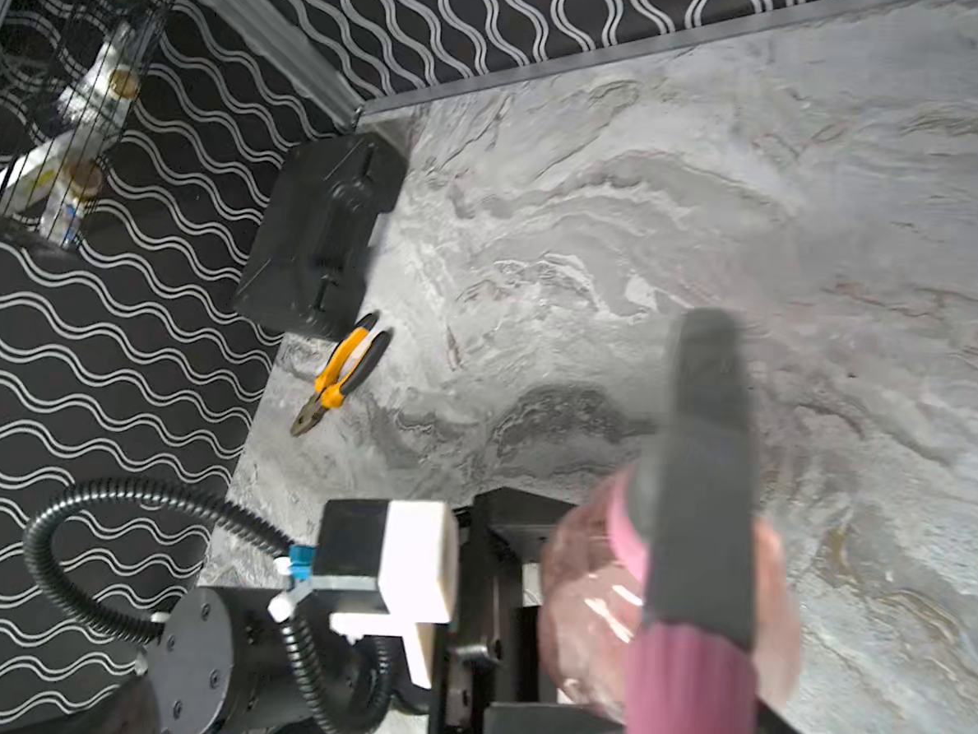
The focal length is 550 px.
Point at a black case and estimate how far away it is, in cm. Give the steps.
Location: (339, 183)
Edge pixels: (288, 331), (353, 134)
Apparent size = sqrt((353 - 288)^2 + (331 - 134)^2) = 207 px
True size: about 23.7 cm
Distance = focal length * true size / apparent size = 550 * 23.7 / 207 = 63.0 cm
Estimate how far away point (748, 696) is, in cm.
6.9
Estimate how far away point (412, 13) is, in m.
0.641
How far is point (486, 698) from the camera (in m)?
0.233
